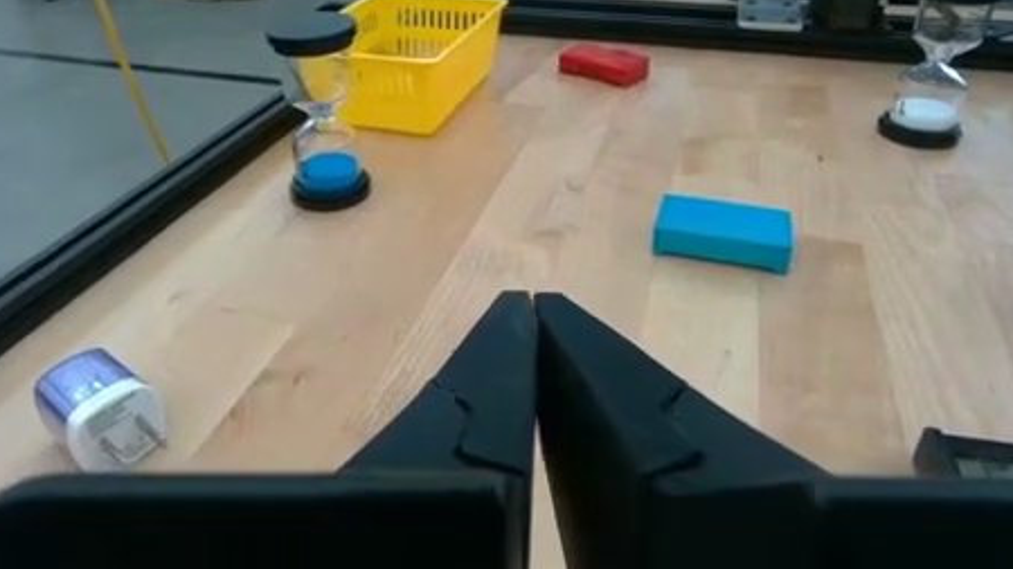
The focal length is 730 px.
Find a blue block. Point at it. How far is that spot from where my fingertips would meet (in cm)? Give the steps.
Where the fingertips would meet: pixel (528, 317), depth ≈ 11.0 cm
Blue block: pixel (707, 228), depth ≈ 34.4 cm
Forward = object depth - fingertip depth = 34.4 - 11.0 = 23.4 cm
Right of the fingertips ≈ 10.7 cm
Down from the fingertips ≈ -0.1 cm
Distance = √(forward² + right² + down²) = √(23.4² + 10.7² + (-0.1)²) = 25.7 cm
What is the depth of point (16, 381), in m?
0.293
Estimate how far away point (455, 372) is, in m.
0.078
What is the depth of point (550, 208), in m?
0.395
